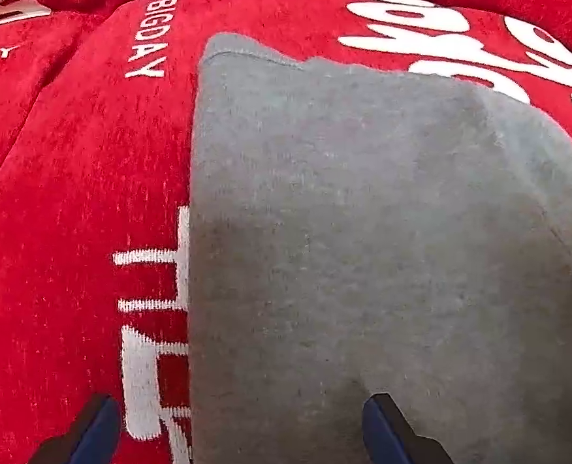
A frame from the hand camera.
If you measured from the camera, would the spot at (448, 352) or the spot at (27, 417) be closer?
spot at (448, 352)
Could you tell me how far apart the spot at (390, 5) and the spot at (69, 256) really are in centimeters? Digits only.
39.6
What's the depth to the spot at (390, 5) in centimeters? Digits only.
37.9
